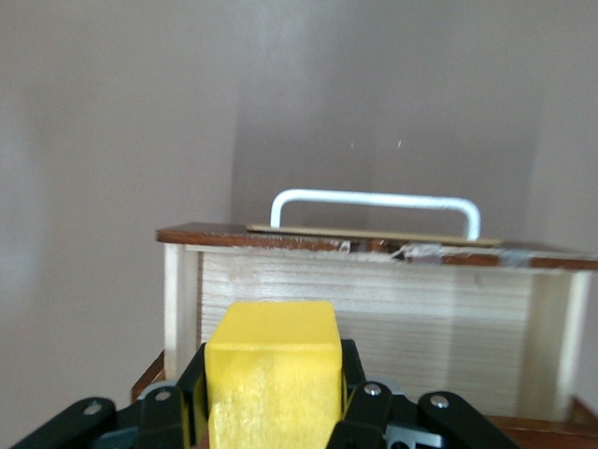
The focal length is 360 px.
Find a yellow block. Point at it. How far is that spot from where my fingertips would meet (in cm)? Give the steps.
Where the fingertips would meet: at (277, 357), depth ~ 16.4 cm
Yellow block: at (273, 353), depth ~ 13.0 cm
Forward = object depth - fingertip depth = 13.0 - 16.4 = -3.4 cm
Right of the fingertips ~ 0.1 cm
Down from the fingertips ~ -1.4 cm
Total distance = sqrt(forward**2 + right**2 + down**2) = sqrt((-3.4)**2 + 0.1**2 + (-1.4)**2) = 3.7 cm
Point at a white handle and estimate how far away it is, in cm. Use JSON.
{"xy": [416, 201], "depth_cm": 28.4}
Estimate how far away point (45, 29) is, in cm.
41.8
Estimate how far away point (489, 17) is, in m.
0.398
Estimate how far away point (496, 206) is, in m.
0.429
